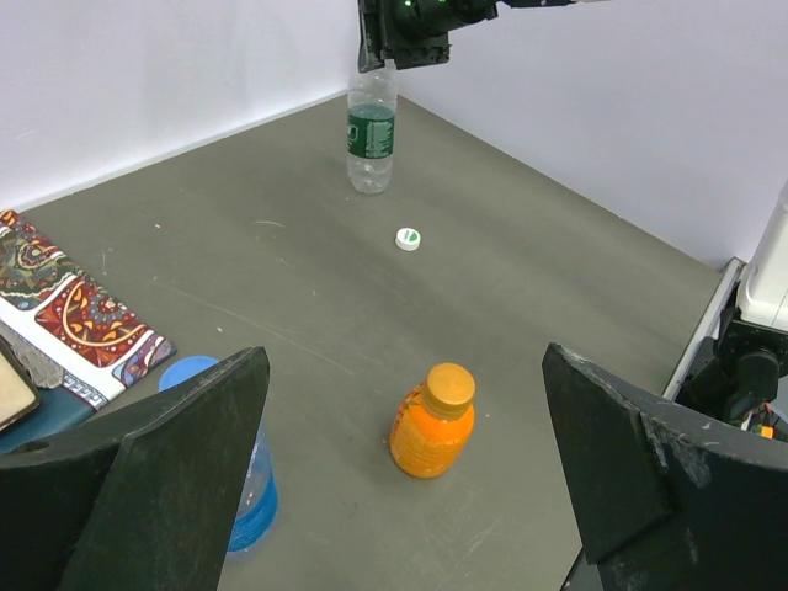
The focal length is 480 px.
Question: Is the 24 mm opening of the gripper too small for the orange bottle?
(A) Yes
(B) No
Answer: A

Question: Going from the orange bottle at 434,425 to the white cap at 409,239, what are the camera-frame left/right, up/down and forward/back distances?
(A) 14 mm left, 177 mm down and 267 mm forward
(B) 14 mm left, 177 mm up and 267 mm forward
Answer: B

